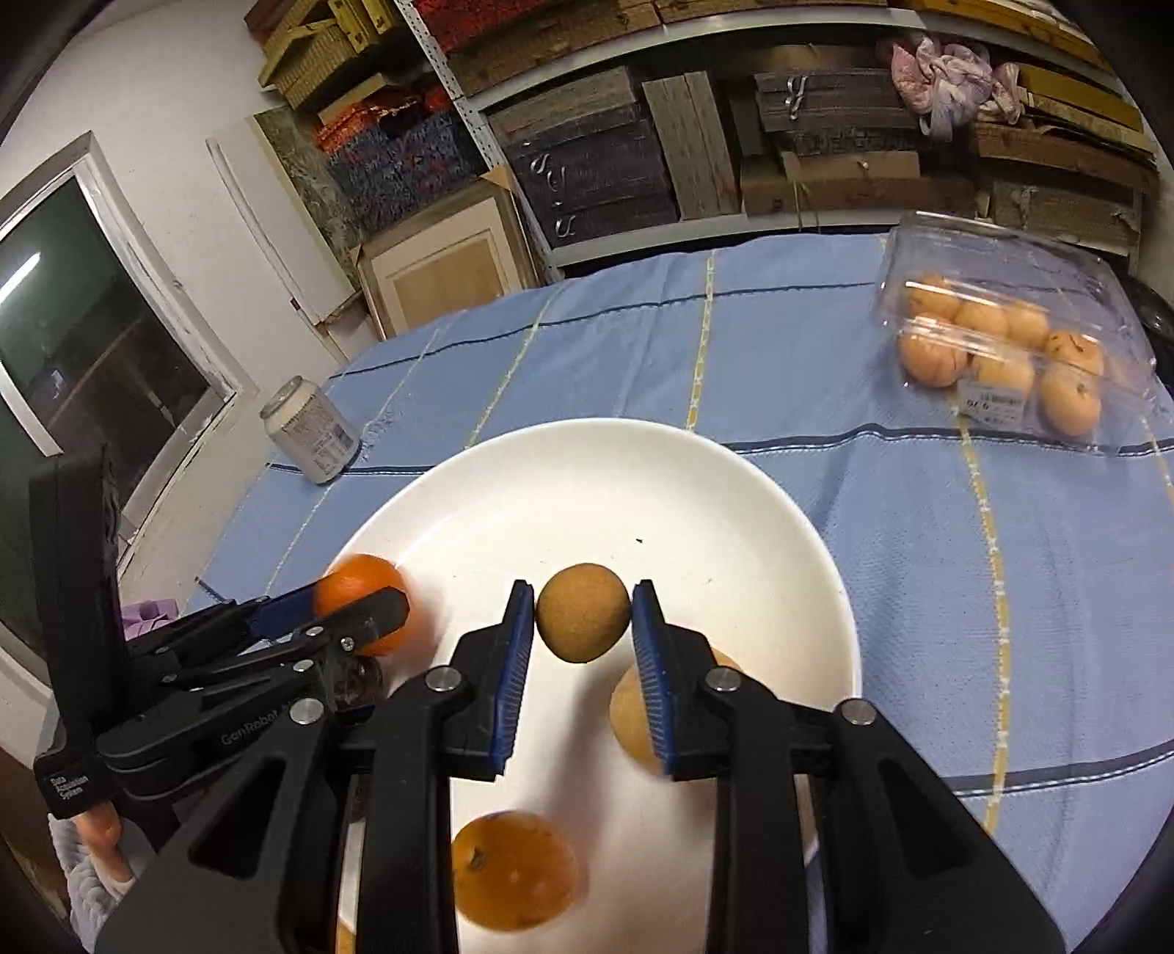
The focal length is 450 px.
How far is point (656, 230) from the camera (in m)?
1.04
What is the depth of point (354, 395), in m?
0.48
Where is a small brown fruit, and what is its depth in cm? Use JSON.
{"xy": [585, 607], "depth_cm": 11.4}
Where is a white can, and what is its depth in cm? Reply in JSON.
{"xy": [303, 422], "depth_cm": 33.2}
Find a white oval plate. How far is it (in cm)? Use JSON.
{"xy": [650, 501], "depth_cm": 20.3}
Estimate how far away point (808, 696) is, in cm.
11.6
